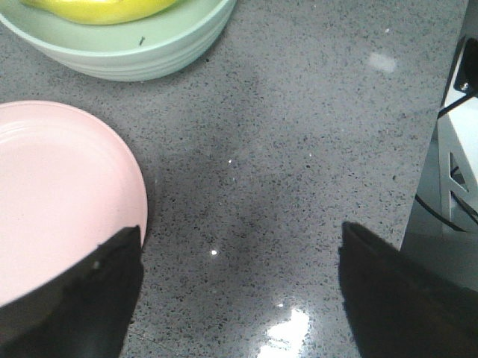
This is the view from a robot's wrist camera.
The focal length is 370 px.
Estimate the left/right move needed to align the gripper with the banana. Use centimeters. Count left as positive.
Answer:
12.8
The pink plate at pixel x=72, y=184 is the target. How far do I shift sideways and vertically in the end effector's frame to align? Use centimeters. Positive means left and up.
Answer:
(13.4, -5.0)
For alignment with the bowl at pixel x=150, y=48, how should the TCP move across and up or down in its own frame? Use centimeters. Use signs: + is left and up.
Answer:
(5.4, 5.8)
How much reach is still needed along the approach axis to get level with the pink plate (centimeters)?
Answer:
18.2
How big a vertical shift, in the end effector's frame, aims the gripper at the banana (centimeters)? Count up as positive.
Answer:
8.2
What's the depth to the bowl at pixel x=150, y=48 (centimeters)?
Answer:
23.5
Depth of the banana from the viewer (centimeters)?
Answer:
31.2
